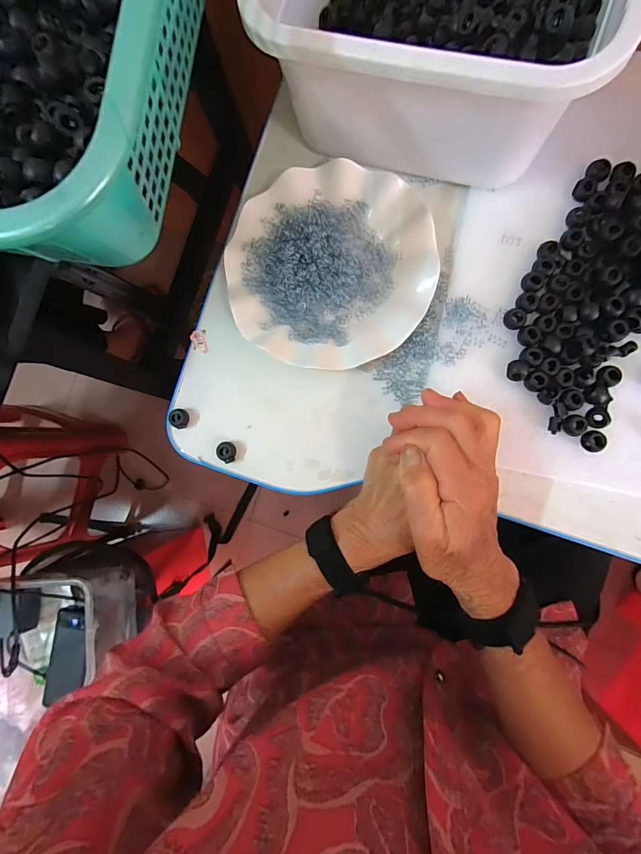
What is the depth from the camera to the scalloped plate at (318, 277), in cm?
33.7
